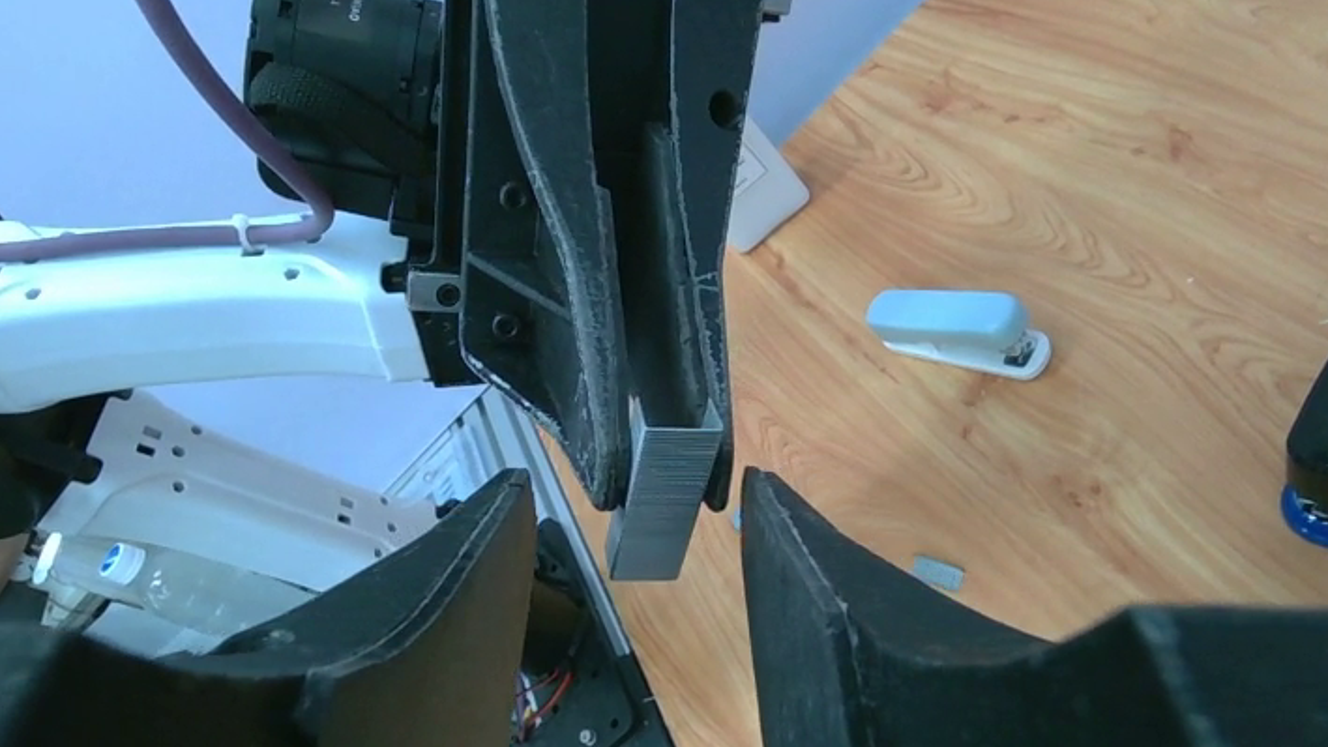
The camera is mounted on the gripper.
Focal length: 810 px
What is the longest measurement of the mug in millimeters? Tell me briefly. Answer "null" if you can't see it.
null
